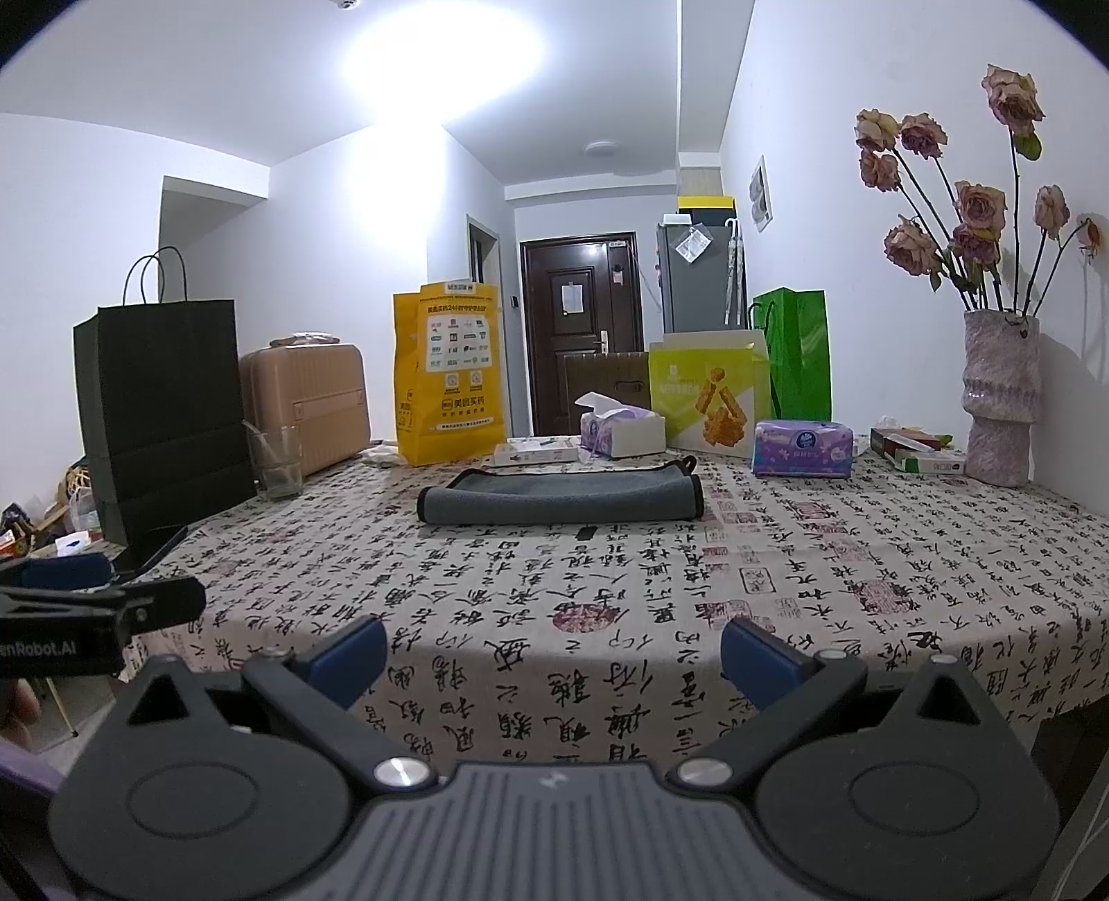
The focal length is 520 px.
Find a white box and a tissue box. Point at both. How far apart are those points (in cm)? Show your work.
White box: pixel (518, 452), depth ≈ 79.7 cm
Tissue box: pixel (617, 430), depth ≈ 77.9 cm
Offset across the image ≈ 15.7 cm
Depth offset = 79.7 − 77.9 = 1.8 cm
Total distance = √(offset across the image² + depth offset²) = √(15.7² + 1.8²) = 15.8 cm
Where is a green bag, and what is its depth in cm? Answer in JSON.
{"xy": [791, 317], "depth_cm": 71.8}
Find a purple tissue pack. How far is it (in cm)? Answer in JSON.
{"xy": [787, 445], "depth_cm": 60.7}
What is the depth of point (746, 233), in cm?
273.4
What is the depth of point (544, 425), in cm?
521.9
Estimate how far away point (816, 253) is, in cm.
152.2
